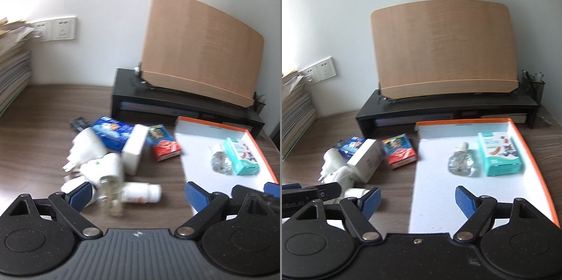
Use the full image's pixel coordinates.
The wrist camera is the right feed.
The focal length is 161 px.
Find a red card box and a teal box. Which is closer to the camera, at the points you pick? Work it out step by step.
Red card box: pixel (399, 153), depth ≈ 35.0 cm
Teal box: pixel (498, 154), depth ≈ 28.1 cm
Comparison: 28.1 < 35.0
Closer to the camera: teal box
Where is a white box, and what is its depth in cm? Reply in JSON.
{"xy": [366, 159], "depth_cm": 31.3}
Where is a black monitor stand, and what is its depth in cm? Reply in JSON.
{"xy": [447, 108], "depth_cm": 36.1}
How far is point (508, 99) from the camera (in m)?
0.354
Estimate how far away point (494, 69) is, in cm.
35.3
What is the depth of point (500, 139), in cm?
30.9
